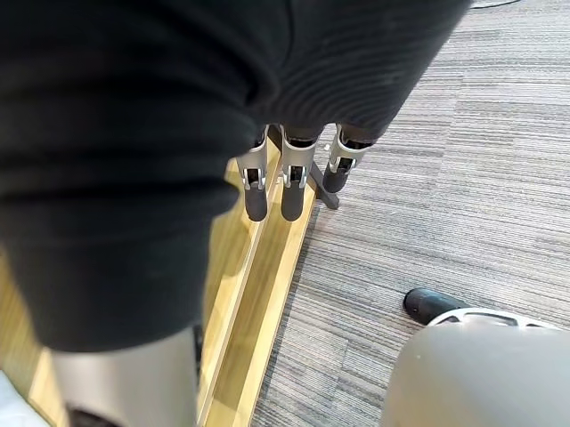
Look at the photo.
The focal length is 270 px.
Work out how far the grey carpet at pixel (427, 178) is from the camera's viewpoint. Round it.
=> 21 inches
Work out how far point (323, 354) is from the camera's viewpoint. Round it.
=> 21 inches
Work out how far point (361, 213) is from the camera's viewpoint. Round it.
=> 22 inches
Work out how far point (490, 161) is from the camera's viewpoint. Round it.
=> 19 inches
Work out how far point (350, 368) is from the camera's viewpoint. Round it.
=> 20 inches
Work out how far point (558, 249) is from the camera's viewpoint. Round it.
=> 17 inches
